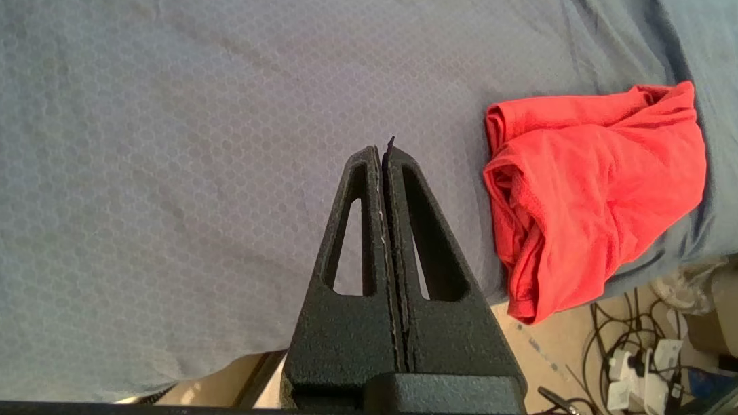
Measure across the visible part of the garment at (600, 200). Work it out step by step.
Actual size ≈ 16.3 cm
Endpoints: (582, 95), (613, 274)
Size in the image = sqrt((613 - 582)^2 + (274 - 95)^2) = 182 px
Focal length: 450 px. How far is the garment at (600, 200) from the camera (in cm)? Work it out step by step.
Depth = focal length * actual size / size in the image = 450 * 16.3 / 182 = 40.3 cm
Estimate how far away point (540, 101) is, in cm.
38.4
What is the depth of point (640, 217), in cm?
40.2
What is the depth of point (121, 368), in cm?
21.3
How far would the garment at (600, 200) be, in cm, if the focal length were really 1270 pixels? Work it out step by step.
Depth = focal length * actual size / size in the image = 1270 * 16.3 / 182 = 113.7 cm
